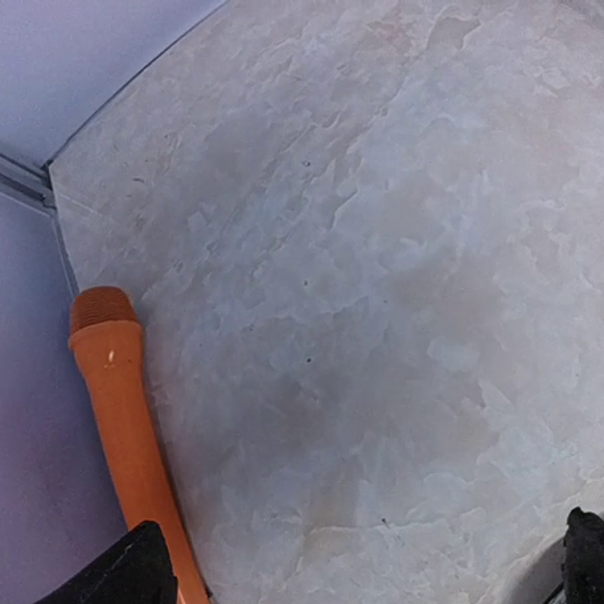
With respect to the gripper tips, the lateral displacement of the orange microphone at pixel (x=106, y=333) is 0.15 m to the left.
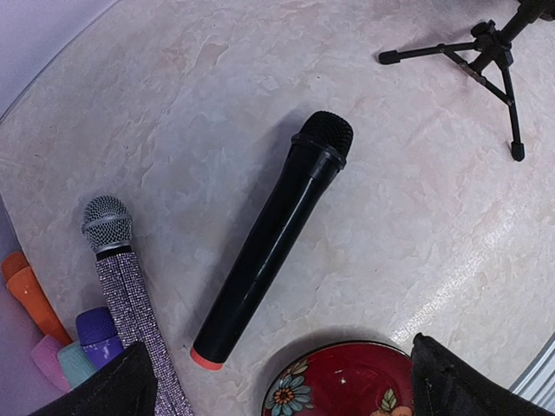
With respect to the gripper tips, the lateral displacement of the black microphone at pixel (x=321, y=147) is 0.03 m to the right.
